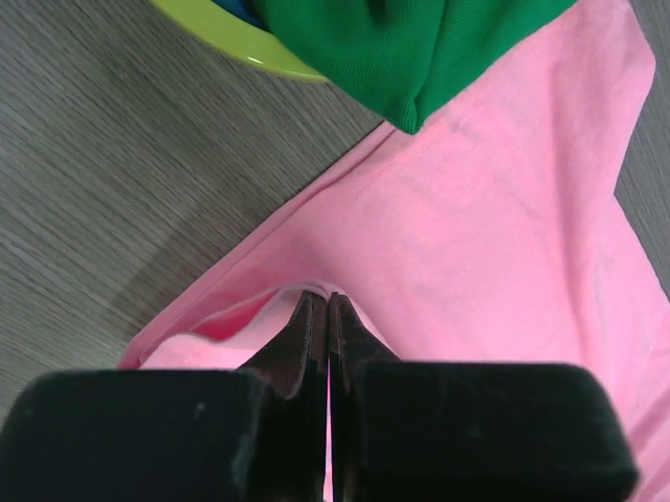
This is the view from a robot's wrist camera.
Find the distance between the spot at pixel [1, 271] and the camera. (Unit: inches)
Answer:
The spot at pixel [1, 271] sits about 6.4 inches away.
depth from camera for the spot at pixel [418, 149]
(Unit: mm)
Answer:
About 217 millimetres.
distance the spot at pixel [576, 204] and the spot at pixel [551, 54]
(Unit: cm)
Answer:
The distance is about 9.9 centimetres.
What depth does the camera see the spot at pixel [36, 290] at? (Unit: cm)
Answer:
Somewhere near 17.0 centimetres.
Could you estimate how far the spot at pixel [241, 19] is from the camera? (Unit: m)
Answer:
0.108 metres from the camera.
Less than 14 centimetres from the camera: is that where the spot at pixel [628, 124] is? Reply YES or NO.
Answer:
NO
